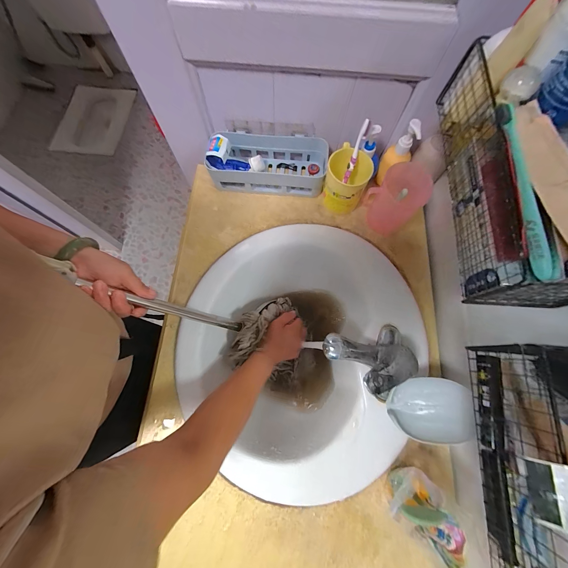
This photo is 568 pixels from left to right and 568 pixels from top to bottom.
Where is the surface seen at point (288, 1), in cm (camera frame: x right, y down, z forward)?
(0.6, -37.8, 33.0)

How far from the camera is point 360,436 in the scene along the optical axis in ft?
1.363

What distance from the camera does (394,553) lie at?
36.7cm

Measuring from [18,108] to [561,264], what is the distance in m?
2.334

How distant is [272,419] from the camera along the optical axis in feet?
1.565

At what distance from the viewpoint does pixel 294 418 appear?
1.584ft

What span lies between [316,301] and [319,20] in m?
0.467

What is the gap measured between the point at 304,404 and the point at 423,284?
1.155ft

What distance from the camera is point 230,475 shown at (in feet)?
1.300

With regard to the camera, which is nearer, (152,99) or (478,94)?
(478,94)

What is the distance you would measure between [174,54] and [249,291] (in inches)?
17.29

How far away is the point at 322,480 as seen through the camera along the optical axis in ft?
1.275

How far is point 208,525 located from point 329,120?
0.762 m

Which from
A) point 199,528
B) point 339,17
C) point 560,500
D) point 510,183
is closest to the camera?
point 560,500

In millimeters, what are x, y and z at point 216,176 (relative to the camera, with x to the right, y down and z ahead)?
(-144, -228, 522)

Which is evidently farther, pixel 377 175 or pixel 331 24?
pixel 377 175

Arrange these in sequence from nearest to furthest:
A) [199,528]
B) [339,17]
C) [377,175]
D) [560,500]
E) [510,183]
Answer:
[560,500], [510,183], [339,17], [199,528], [377,175]

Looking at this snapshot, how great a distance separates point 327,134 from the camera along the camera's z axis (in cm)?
56.0

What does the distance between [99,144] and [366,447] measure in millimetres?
1981

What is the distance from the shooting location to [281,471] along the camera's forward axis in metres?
0.394

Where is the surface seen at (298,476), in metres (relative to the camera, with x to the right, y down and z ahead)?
(0.023, 0.305, 0.391)

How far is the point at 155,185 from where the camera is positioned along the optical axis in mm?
1420

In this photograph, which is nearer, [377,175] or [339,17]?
[339,17]
